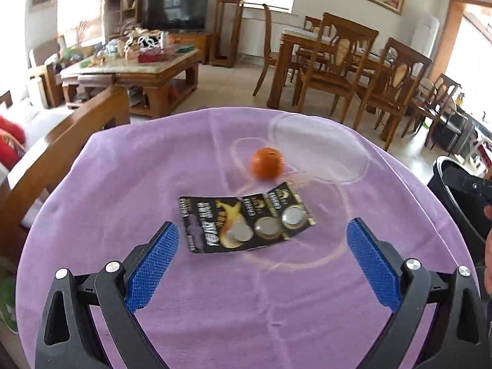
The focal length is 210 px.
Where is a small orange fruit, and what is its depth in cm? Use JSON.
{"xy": [267, 163], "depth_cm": 23.1}
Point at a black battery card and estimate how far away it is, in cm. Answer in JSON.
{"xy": [246, 223], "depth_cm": 19.8}
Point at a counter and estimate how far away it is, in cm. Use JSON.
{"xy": [234, 294], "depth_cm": 14.6}
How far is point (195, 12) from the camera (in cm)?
253.8
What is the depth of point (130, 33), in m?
1.61
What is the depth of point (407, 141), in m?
2.24
